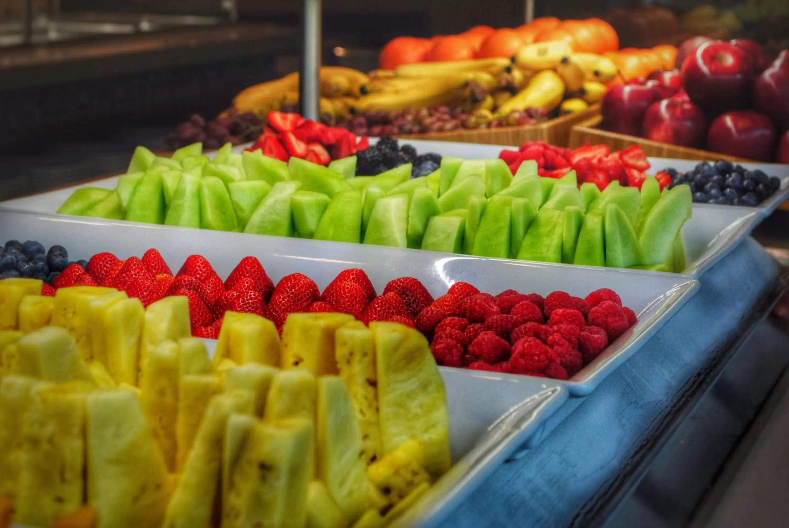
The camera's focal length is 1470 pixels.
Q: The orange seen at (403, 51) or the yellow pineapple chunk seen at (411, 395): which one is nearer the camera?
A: The yellow pineapple chunk
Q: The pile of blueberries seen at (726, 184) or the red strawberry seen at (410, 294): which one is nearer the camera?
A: The red strawberry
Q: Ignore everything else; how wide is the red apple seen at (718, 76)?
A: 0.08m
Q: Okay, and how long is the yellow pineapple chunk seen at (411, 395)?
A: 0.09m
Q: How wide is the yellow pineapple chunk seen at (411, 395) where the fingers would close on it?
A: 0.04m
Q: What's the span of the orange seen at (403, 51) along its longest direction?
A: 0.08m
